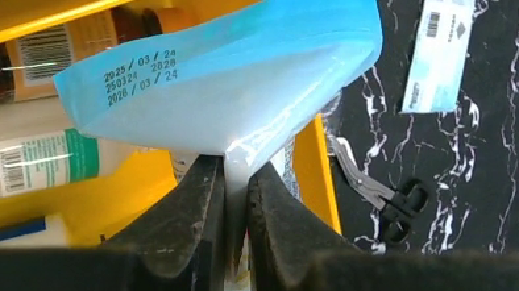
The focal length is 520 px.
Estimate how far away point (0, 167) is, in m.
0.226
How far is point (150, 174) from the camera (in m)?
0.314
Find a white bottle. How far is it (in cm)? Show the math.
Pixel: (25, 146)
Endpoints: (42, 99), (54, 186)
Span in the image = sqrt((54 - 42)^2 + (186 - 99)^2) = 88 px
Physical span ≈ 4.1 cm
Depth = focal length * physical span / span in the image = 520 * 4.1 / 88 = 24.2 cm
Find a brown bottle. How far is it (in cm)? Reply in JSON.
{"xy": [20, 67], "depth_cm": 21.9}
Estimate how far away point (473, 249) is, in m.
0.514
